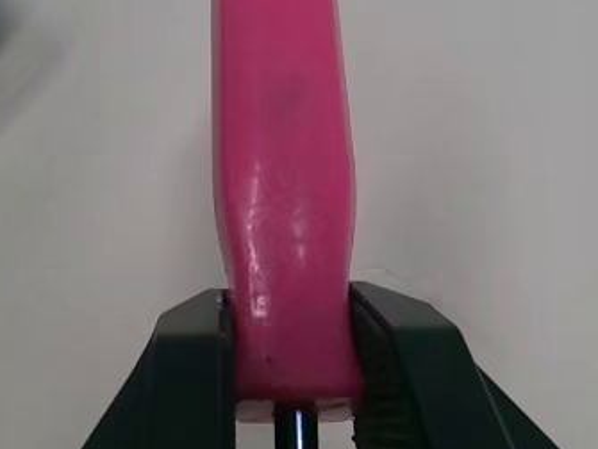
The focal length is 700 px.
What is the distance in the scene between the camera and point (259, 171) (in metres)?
0.100

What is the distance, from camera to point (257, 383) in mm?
86

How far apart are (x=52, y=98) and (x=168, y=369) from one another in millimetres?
150

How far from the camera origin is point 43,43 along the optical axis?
20.8cm

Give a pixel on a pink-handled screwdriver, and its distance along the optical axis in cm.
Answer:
[284, 207], 9.8 cm

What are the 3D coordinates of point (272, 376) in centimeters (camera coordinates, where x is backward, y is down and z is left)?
(-8.6, 1.9, 0.3)

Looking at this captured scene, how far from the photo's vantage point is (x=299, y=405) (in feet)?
0.289

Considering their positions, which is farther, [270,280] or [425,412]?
[270,280]

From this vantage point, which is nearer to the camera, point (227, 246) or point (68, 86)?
point (227, 246)

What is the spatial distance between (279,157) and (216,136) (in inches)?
0.49

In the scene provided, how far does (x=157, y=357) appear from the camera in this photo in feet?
0.233

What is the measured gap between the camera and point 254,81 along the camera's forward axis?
4.23 inches

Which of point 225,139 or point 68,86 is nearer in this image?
point 225,139

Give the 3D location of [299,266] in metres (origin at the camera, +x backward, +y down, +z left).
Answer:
(-0.094, 0.006, 0.000)

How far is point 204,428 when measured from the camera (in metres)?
0.063

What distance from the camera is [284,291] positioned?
9.2cm

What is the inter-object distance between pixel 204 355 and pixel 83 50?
0.162m

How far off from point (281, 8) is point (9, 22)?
5.18 inches
